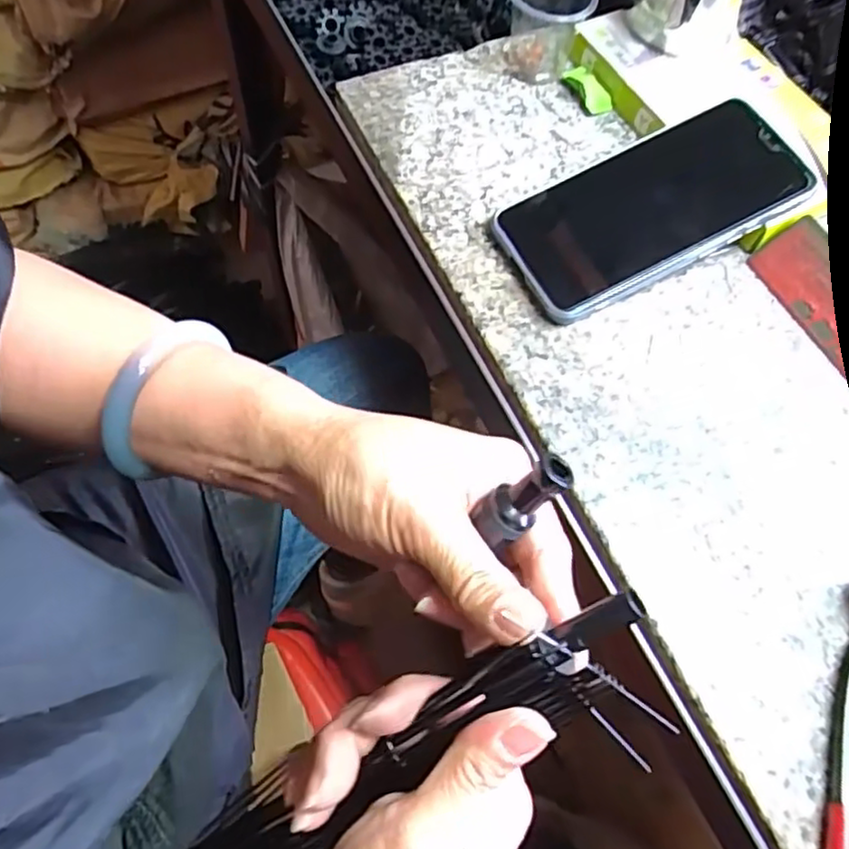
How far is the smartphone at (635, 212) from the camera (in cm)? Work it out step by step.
Opposite edges: (521, 278), (788, 143)
True span across the view: about 15.6 cm
Apparent span = sqrt((788 - 521)^2 + (278 - 143)^2) = 299 px
Focal length: about 670 px
Distance = focal length * true span / apparent span = 670 * 15.6 / 299 = 35.0 cm
